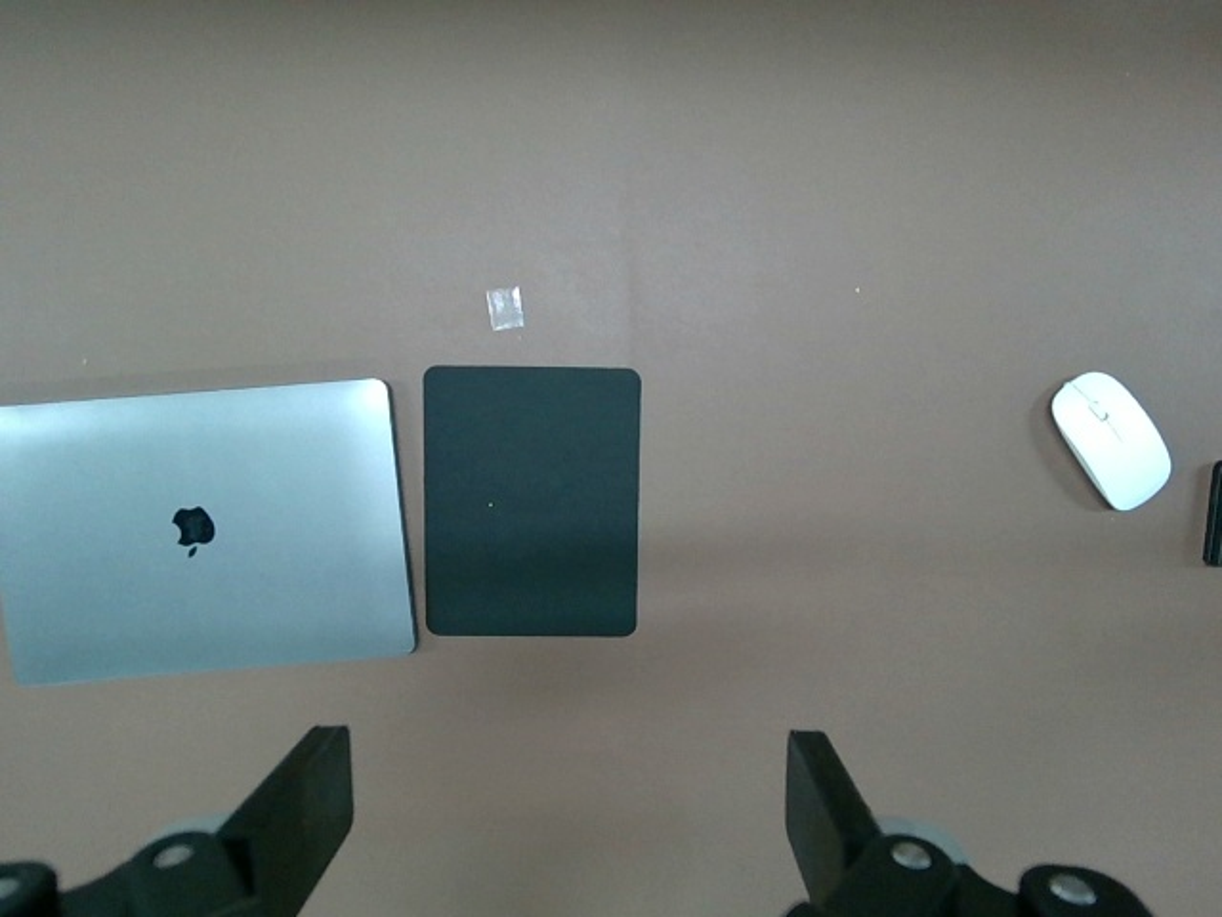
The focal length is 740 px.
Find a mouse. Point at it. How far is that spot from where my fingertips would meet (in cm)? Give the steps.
Where the fingertips would meet: pixel (570, 746), depth ≈ 16.4 cm
Mouse: pixel (1110, 442), depth ≈ 55.7 cm
Ahead = object depth - fingertip depth = 55.7 - 16.4 = 39.3 cm
Right of the fingertips ≈ 38.5 cm
Down from the fingertips ≈ -8.1 cm
Total distance = √(ahead² + right² + down²) = √(39.3² + 38.5² + (-8.1)²) = 55.6 cm
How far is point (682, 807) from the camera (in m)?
0.597
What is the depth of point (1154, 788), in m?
0.607
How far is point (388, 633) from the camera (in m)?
0.567
